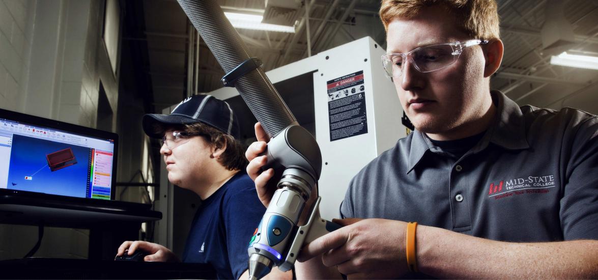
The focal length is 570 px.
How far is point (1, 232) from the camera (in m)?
1.413
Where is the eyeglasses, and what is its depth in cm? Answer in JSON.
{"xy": [426, 57], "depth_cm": 87.8}
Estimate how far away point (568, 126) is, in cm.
85.4
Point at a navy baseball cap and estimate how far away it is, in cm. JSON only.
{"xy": [195, 115], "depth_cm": 136.7}
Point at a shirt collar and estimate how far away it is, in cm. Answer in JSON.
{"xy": [495, 133], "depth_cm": 89.6}
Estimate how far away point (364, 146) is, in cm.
137.6
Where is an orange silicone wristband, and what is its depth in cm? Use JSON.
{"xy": [410, 246], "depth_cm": 69.9}
